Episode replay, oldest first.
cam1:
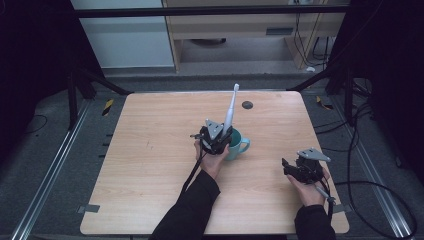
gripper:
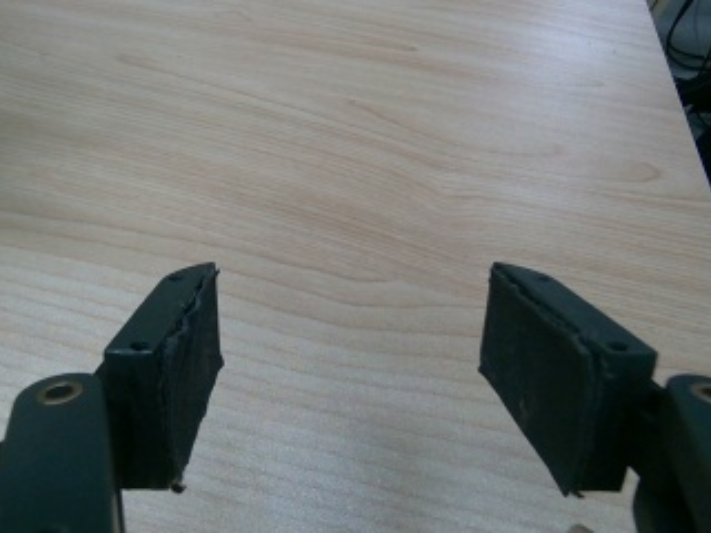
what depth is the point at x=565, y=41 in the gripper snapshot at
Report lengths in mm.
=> 285mm
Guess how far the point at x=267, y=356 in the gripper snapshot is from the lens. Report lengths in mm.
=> 147mm
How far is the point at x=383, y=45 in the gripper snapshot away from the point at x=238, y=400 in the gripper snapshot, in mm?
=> 204mm
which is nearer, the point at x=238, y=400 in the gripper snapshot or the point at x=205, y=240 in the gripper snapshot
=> the point at x=238, y=400 in the gripper snapshot
